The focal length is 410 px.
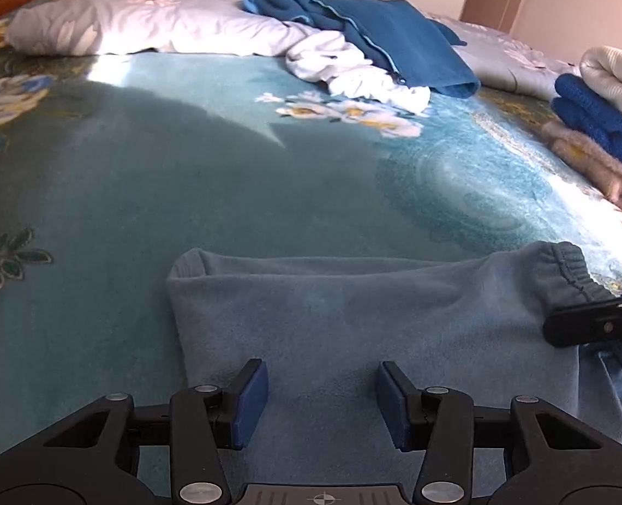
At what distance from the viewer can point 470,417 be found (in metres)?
0.084

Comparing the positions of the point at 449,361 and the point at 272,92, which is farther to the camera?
the point at 272,92

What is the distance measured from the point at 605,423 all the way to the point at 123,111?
0.466 meters

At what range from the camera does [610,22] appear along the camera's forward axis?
5.907ft

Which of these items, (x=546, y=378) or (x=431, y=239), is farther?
(x=431, y=239)

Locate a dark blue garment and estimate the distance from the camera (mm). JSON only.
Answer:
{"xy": [382, 32], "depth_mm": 566}

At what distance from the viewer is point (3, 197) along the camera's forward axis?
0.245 m

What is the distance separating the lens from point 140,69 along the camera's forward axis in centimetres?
48.3

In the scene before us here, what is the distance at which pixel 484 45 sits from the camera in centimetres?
89.2

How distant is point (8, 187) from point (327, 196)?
257mm

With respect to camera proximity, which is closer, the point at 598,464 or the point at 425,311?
the point at 598,464

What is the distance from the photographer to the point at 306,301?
0.174m

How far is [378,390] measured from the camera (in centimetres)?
14.0

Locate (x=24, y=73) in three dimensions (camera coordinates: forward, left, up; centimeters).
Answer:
(45.2, 42.5, 27.3)

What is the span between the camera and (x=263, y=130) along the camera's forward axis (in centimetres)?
38.3

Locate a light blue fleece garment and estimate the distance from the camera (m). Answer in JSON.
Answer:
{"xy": [356, 310], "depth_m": 0.175}

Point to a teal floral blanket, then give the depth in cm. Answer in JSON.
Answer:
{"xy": [163, 168], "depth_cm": 30.1}

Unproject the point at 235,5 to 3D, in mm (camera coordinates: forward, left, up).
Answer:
(698, 152, 494)

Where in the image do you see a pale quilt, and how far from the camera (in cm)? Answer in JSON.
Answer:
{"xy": [137, 20], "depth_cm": 51.4}

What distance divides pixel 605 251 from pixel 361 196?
0.251 m

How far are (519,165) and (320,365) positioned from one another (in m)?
0.395
